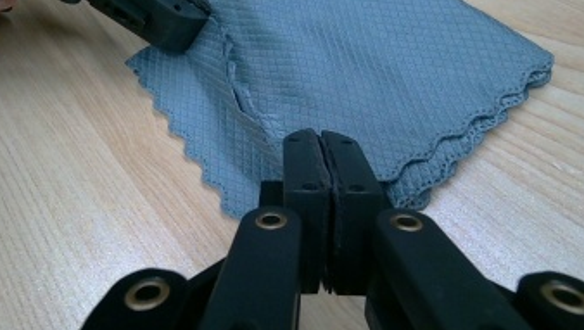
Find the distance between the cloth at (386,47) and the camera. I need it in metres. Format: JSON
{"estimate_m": 0.136}
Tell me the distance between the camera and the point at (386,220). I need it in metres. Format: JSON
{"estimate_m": 0.071}
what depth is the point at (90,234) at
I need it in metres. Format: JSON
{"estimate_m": 0.126}
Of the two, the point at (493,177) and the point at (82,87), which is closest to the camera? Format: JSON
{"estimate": "point at (493,177)"}
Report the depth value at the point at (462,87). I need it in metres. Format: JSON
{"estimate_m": 0.121}
